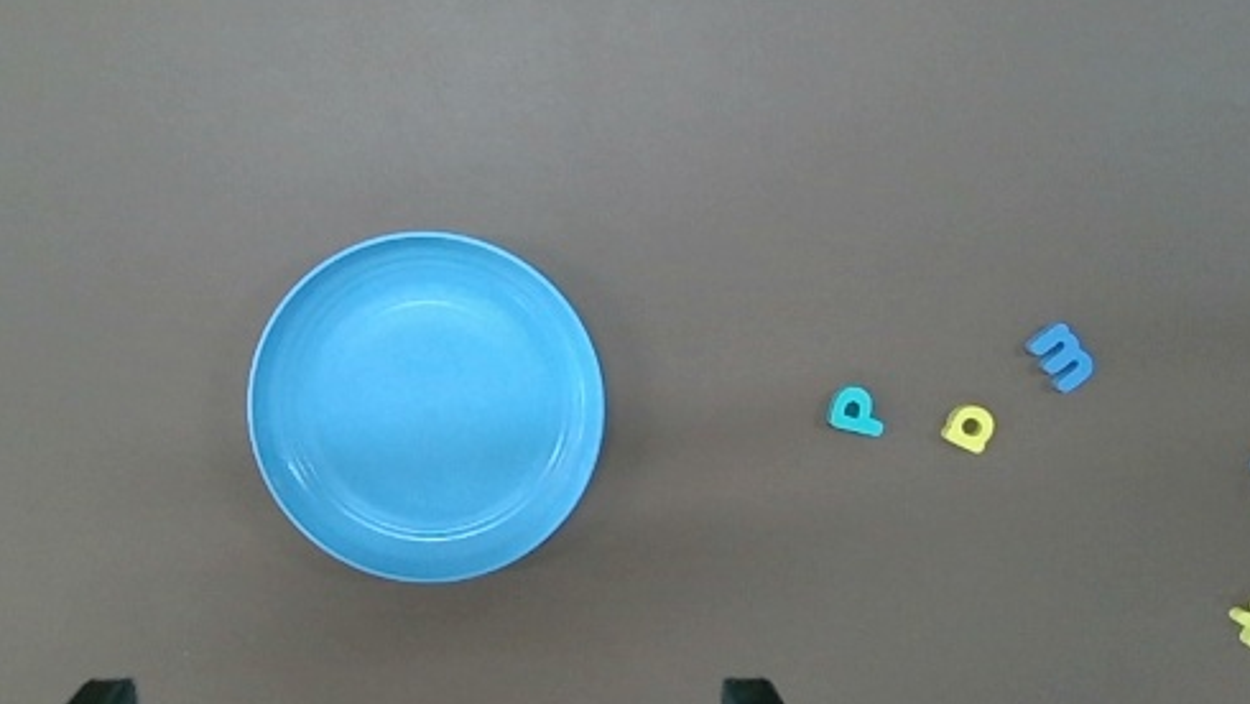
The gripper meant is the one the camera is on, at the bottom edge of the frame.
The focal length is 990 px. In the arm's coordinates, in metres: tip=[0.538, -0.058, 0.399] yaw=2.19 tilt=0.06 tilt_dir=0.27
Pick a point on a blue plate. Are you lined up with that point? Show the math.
Blue plate: pixel (427, 406)
Where the gripper would land: (492, 334)
Offset right in the picture ≈ -0.038 m
Offset up in the picture ≈ -0.041 m
Picture right, in the arm's axes = (cos(yaw), sin(yaw)) = (cos(2.19), sin(2.19)) = (-0.580, 0.814)
Picture up, in the arm's axes = (-sin(yaw), cos(yaw)) = (-0.814, -0.580)
Move = offset right * picture right + offset up * picture up = -0.038 * (-0.580, 0.814) + (-0.041) * (-0.814, -0.580) = (0.055, -0.007) m
Target = tip + move = (0.538, -0.058) + (0.055, -0.007) = (0.593, -0.065) m
Length of the move = sqrt(0.055^2 + (-0.007)^2) = 0.055 m
Lined up (within 0.02 m)? 0.055 >= 0.02, so no
